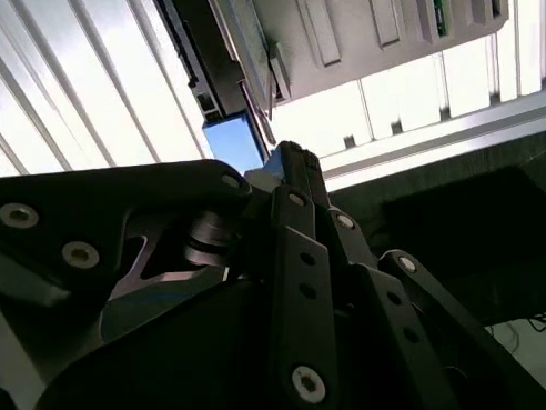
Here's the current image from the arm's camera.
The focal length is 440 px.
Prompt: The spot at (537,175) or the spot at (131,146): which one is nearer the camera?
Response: the spot at (131,146)

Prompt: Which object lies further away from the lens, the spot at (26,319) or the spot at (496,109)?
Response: the spot at (496,109)

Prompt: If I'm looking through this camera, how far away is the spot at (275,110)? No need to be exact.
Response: 35 cm

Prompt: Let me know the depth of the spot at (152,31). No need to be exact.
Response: 32 cm

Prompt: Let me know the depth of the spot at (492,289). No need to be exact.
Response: 106 cm

